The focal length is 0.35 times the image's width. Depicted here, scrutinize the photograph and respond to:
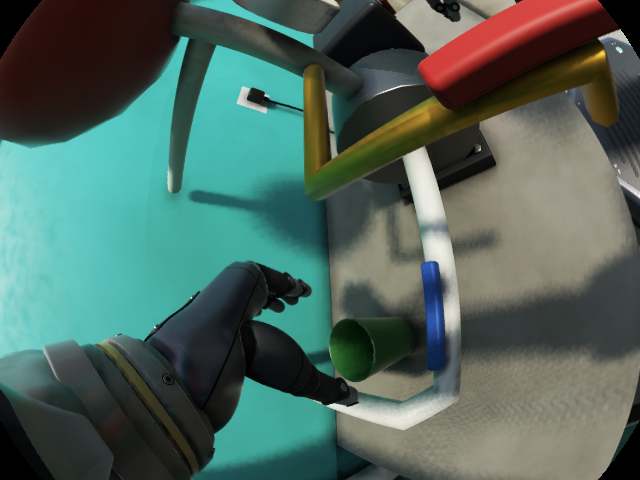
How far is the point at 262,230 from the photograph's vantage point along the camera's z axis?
387mm

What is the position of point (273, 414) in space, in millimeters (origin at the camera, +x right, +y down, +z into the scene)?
(-80, 302, 294)

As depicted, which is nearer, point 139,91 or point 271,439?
point 139,91

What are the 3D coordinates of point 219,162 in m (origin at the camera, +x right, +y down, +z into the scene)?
(-0.188, -0.145, 0.368)

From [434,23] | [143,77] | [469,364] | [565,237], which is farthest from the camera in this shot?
[434,23]

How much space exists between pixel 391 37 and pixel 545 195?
236 millimetres

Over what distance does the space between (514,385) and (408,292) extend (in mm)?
197

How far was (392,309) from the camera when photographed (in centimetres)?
30.7

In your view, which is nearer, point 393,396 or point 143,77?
point 143,77

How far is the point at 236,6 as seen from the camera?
539 mm

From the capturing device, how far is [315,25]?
0.089 m

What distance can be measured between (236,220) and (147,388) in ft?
1.140

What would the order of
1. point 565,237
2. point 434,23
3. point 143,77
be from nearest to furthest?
1. point 143,77
2. point 565,237
3. point 434,23

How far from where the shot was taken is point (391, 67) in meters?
0.140

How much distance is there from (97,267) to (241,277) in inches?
11.65

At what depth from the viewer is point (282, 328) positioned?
0.357 metres

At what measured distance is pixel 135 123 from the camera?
0.897 feet

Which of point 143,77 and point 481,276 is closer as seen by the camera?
point 143,77

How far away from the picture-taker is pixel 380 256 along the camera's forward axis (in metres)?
0.343

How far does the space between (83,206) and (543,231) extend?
24.00 inches

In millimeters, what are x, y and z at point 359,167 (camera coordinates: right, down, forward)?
(15, -27, 78)

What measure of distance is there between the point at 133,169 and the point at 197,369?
0.379m

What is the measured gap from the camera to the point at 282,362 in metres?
0.089
